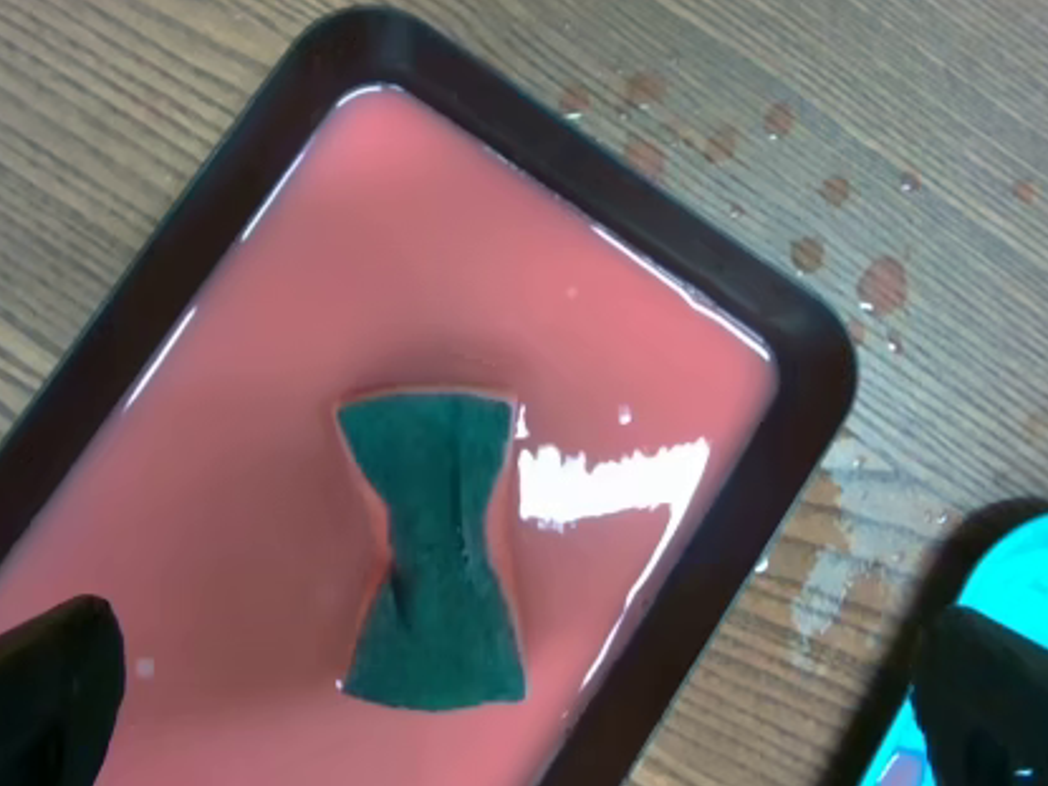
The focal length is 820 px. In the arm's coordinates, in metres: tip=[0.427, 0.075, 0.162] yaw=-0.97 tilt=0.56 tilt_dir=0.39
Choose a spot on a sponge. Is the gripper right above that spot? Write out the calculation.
Sponge: at (435, 547)
Going straight down, the gripper lands at: (453, 519)
Gap right in the image ≈ -0.004 m
Gap up in the image ≈ -0.008 m
Image right, in the arm's axes = (cos(yaw), sin(yaw)) = (cos(-0.97), sin(-0.97)) = (0.565, -0.825)
Image up, in the arm's axes = (-sin(yaw), cos(yaw)) = (0.825, 0.565)
Move = gap right · image right + gap up · image up = -0.004 · (0.565, -0.825) + (-0.008) · (0.825, 0.565) = (-0.009, -0.001) m
Target = tip + move = (0.427, 0.075) + (-0.009, -0.001) = (0.418, 0.074) m
Distance to move = √((-0.009)² + (-0.001)²) = 0.009 m
Lined up (within 0.02 m)? 0.009 < 0.02, so yes
